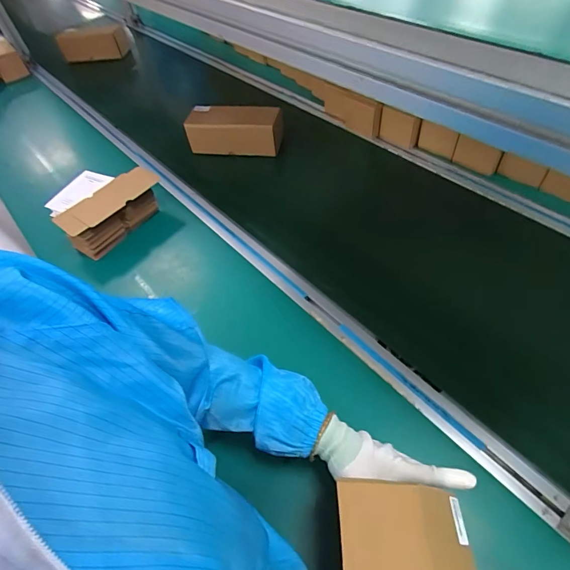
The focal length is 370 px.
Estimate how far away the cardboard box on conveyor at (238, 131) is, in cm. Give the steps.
Edge pixels: (184, 128), (283, 131)
Real size ≈ 24.4 cm
Size in the image = √((283 - 184)² + (131 - 128)²) = 99 px
Distance from the camera = focal length × real size / size in the image = 370 × 24.4 / 99 = 91.2 cm
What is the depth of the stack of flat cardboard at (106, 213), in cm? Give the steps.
Edge pixels: (65, 234), (158, 177)
Real size ≈ 22.5 cm
Size in the image = √((158 - 65)² + (234 - 177)²) = 109 px
Distance from the camera = focal length × real size / size in the image = 370 × 22.5 / 109 = 76.4 cm
